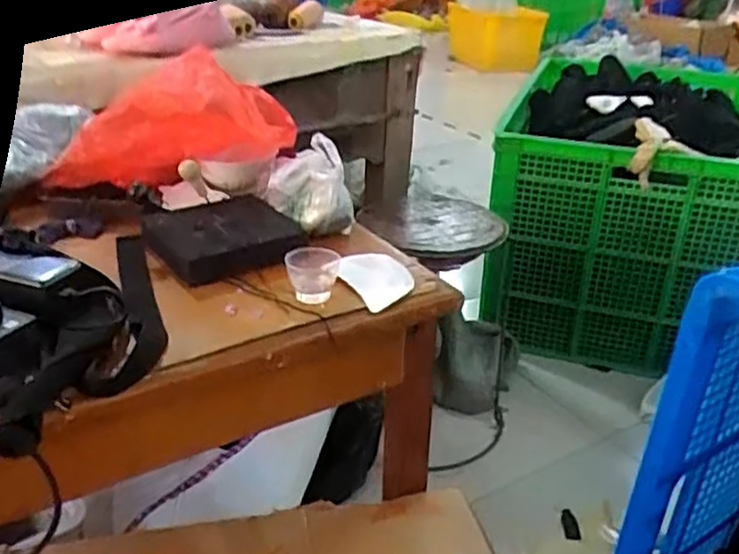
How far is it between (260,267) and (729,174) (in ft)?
3.34

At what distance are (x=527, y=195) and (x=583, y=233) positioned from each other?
0.14m

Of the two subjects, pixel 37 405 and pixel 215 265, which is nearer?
pixel 37 405

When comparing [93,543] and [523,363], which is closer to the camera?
[93,543]

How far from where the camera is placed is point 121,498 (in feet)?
4.05

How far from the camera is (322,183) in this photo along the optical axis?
0.84m

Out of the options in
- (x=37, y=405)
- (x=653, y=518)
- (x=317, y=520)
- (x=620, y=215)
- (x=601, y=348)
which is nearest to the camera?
(x=37, y=405)

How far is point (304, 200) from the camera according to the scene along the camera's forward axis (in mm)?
836

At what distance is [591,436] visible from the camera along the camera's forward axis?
1.42m

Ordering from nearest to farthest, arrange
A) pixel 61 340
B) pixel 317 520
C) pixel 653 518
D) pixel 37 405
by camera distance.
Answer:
pixel 37 405 < pixel 61 340 < pixel 653 518 < pixel 317 520

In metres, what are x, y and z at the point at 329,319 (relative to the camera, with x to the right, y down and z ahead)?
(-0.040, 0.042, 0.703)

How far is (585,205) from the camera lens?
1.43 m

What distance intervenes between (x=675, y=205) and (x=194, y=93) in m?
0.95

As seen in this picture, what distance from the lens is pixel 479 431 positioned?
143.4cm

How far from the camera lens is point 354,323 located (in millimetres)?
721

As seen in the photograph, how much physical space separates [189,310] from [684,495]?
0.57 metres

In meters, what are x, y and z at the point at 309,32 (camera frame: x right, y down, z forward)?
(-0.131, -0.538, 1.557)

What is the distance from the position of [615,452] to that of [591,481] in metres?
0.09

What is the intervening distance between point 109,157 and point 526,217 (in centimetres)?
90.6

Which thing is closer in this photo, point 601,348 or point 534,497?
point 534,497

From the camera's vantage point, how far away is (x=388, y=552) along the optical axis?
76.9 centimetres

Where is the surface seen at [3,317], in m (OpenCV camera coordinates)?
(-0.324, 0.035, 0.626)

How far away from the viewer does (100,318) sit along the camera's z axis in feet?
2.18
